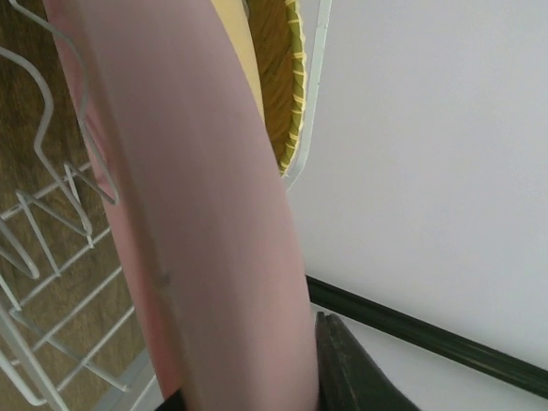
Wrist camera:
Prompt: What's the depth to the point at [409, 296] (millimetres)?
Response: 565 millimeters

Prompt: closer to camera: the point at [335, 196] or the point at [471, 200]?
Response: The point at [471, 200]

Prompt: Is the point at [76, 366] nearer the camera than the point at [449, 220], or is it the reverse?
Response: The point at [76, 366]

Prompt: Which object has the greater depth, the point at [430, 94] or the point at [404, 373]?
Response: The point at [404, 373]

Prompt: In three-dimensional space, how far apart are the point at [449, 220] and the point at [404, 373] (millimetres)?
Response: 231 millimeters

